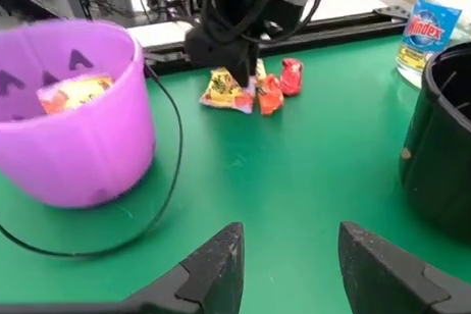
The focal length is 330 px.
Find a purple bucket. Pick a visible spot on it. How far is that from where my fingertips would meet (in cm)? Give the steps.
Where the fingertips would meet: pixel (292, 238), depth ≈ 10.9 cm
Purple bucket: pixel (74, 154), depth ≈ 27.5 cm
Ahead = object depth − fingertip depth = 27.5 − 10.9 = 16.6 cm
Right of the fingertips ≈ -16.5 cm
Down from the fingertips ≈ -4.1 cm
Straight-line distance = √(ahead² + right² + down²) = √(16.6² + (-16.5)² + (-4.1)²) = 23.8 cm
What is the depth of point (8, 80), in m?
0.34
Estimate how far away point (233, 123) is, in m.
0.45
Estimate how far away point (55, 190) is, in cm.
30.4
